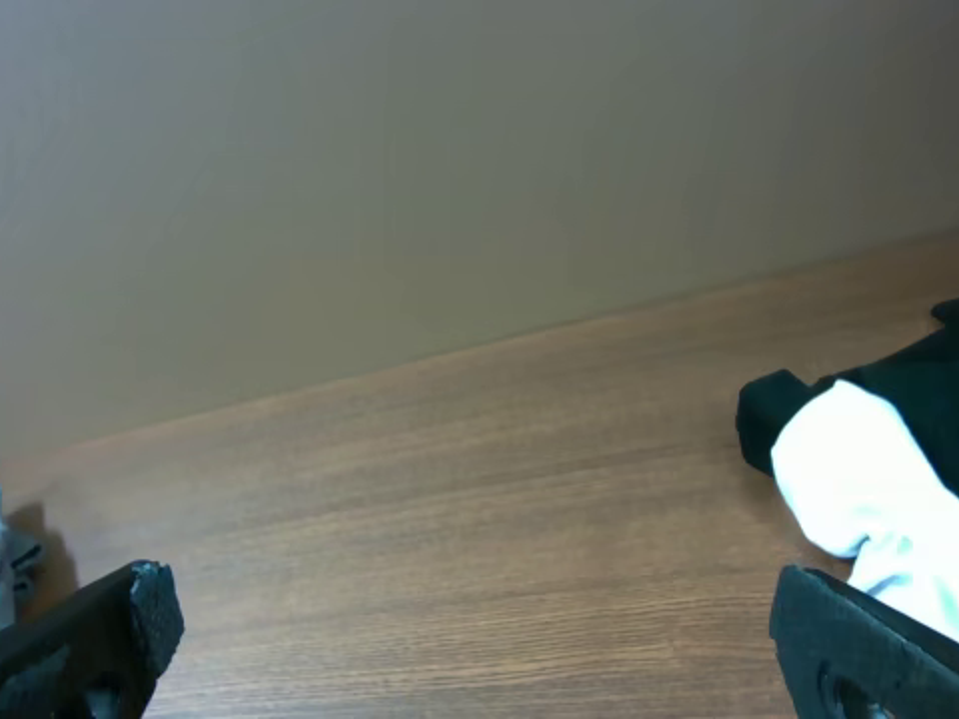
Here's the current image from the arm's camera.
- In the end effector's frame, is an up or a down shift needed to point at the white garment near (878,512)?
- down
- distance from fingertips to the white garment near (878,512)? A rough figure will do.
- about 10 inches
